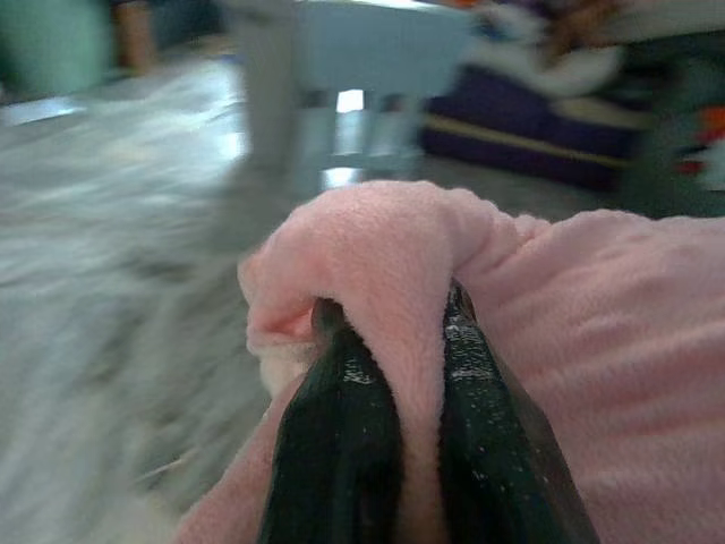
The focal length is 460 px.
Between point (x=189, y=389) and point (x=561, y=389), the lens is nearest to point (x=561, y=389).
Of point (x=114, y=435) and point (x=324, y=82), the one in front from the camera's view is point (x=114, y=435).
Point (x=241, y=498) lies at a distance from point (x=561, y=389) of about 6.0 cm.
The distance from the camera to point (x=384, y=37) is 93.8 cm.
